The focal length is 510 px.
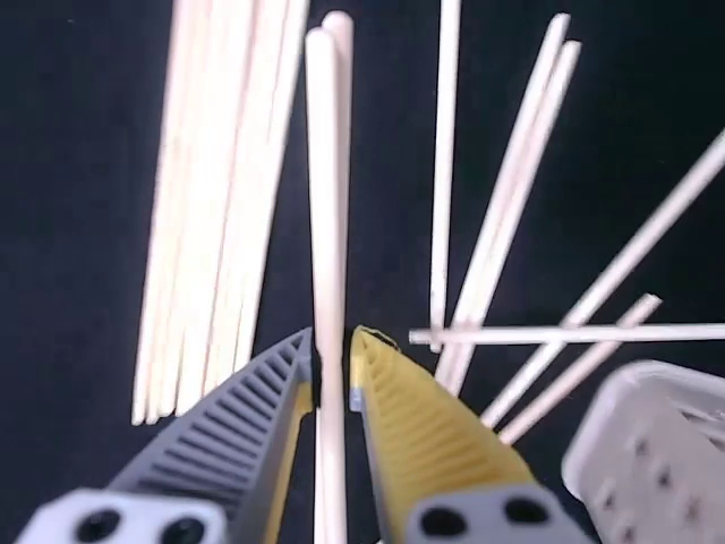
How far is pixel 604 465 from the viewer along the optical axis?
204 mm

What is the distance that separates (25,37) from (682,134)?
220mm

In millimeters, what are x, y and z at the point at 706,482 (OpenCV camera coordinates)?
(107, 65, 153)

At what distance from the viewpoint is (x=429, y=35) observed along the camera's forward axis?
0.542 feet

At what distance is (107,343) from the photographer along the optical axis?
20.8cm

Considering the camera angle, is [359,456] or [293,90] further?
[359,456]

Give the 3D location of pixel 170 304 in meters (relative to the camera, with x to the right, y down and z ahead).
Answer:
(-0.069, 0.015, 0.198)

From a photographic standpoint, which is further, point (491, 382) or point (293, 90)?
point (491, 382)

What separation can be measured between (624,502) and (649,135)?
0.425 ft

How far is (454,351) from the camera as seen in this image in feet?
0.670

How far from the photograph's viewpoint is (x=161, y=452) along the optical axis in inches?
3.40

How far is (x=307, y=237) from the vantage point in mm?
191

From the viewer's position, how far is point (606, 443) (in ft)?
0.678

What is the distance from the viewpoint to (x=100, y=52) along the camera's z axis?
0.546ft

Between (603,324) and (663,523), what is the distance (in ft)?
0.231

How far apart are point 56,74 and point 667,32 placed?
0.198 meters

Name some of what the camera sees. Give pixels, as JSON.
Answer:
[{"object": "single chopstick", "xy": [323, 170]}]
